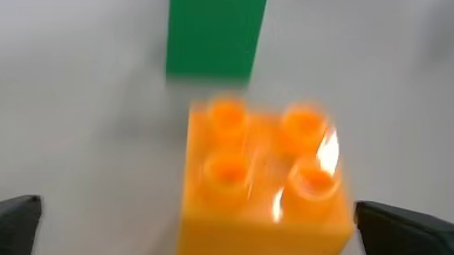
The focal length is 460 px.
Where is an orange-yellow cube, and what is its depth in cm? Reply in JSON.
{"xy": [260, 209], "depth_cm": 9.0}
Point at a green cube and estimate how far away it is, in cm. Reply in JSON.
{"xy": [215, 11], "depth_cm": 15.9}
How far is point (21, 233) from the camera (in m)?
0.088
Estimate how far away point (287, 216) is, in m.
0.089
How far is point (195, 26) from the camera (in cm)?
16.3
